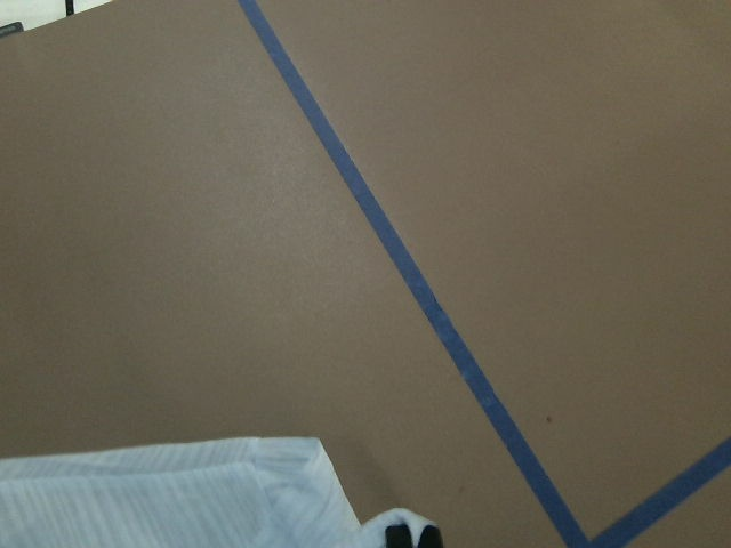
camera range to the spot at x=604, y=410: 26.4 centimeters
the spot at x=667, y=425 / the spot at x=543, y=442 distance: 6.5 centimeters
the spot at x=667, y=425 z distance from camera: 26.4 centimeters
straight-line distance the spot at x=223, y=474 to the spot at x=136, y=400: 5.7 centimeters
shallower of the spot at x=633, y=152 and the spot at x=543, y=442: the spot at x=543, y=442
the spot at x=192, y=364 depth value: 25.9 centimeters
distance from the spot at x=604, y=410 to the spot at x=633, y=152: 16.0 centimeters
viewer distance to the spot at x=136, y=400: 25.1 centimeters
